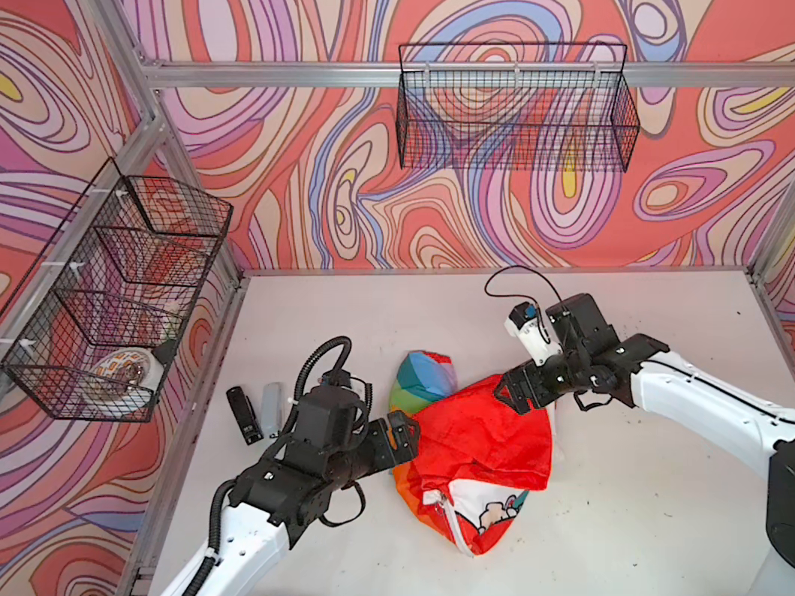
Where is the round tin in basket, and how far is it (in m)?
(127, 376), 0.717 m
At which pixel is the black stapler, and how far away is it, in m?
(243, 411), 0.966 m
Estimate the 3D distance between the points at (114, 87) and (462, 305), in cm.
65.3
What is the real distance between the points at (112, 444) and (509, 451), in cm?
62.2
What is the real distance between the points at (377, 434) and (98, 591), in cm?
51.4
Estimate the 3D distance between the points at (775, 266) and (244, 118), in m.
1.13
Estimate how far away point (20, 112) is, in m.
0.68
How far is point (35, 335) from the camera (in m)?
0.66
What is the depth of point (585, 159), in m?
1.06
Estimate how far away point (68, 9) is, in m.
0.77
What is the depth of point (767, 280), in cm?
125.1
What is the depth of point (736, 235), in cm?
120.1
